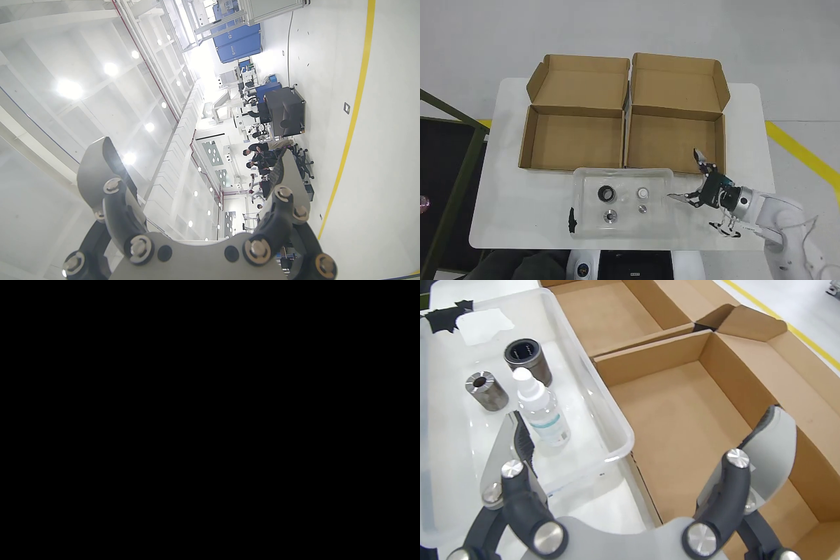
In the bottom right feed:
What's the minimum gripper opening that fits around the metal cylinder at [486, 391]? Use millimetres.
~38 millimetres
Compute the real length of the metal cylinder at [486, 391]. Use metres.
~0.062 metres
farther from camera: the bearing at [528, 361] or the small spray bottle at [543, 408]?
the bearing
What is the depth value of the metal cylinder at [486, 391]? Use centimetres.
~27.7 centimetres
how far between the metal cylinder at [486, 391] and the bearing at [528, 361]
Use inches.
~2.8 inches
